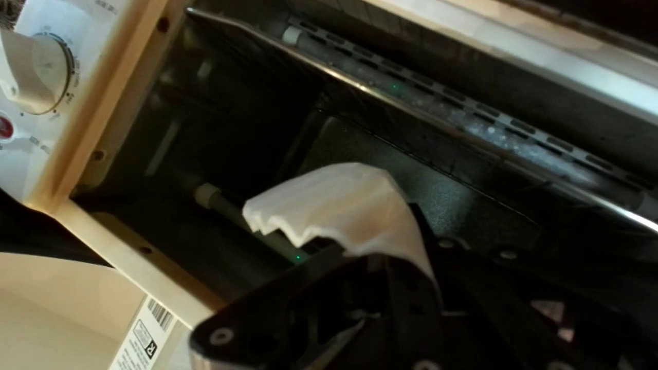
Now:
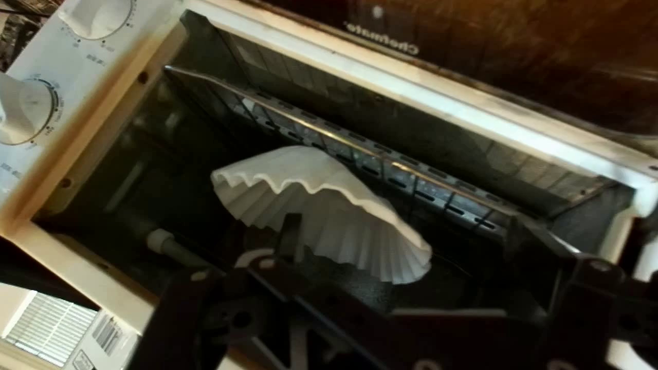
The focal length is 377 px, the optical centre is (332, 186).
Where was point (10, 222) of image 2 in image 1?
[49, 199]
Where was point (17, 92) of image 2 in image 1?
[28, 53]
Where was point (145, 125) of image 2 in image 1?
[174, 81]
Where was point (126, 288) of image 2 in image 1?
[170, 277]
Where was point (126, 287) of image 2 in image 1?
[170, 276]
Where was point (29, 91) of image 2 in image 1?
[40, 51]
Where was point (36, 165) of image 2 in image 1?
[63, 139]
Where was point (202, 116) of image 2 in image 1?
[238, 60]
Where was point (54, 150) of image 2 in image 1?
[78, 121]
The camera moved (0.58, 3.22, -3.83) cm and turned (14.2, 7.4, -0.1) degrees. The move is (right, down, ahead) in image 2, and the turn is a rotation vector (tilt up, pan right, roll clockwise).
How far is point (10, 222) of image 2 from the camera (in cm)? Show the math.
Same point in image 1: (49, 199)
Lens distortion: small
Corrected for the turn = (49, 199) rotated by (-14.2, -7.4, 0.1) degrees = (-51, 302)
Disparity in y = 302 - 222 = 80 px
Pixels from centre = 302 - 186 = 116 px
Depth = (focal length · move down - pixels from centre · move ahead) / disparity = (377 · 3.22 - 116 · (-3.83)) / 80 = (1213.94 - (-444.28)) / 80 = 1658.22 / 80 = 20.7 cm
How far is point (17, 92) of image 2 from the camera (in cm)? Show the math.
Same point in image 1: (28, 53)
Lens distortion: small
Corrected for the turn = (28, 53) rotated by (-14.2, -7.4, 0.1) degrees = (-40, 141)
Disparity in x = -40 - 17 = -57 px
Pixels from centre = -40 - 332 = -372 px
Depth = (focal length · move right - pixels from centre · move ahead) / disparity = (377 · 0.58 - (-372) · (-3.83)) / (-57) = (218.66 - 1424.76) / (-57) = -1206.1 / (-57) = 21.2 cm
